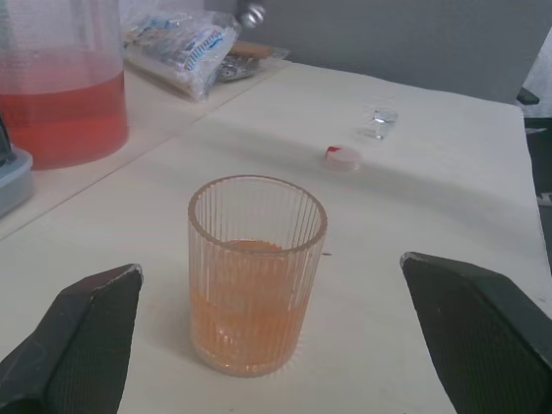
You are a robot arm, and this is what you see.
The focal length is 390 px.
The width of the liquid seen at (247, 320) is 2.4 inches.
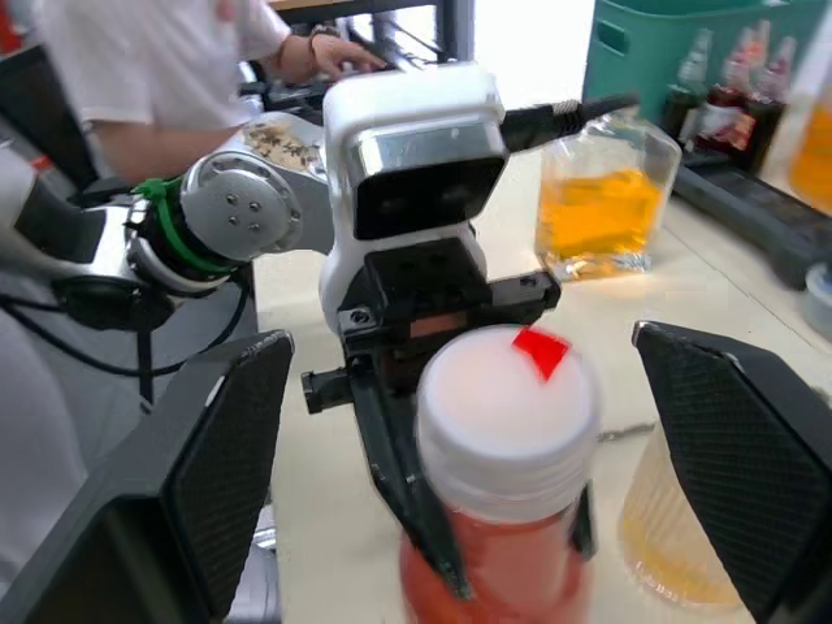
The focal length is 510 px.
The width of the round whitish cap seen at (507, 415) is 1.4 inches.
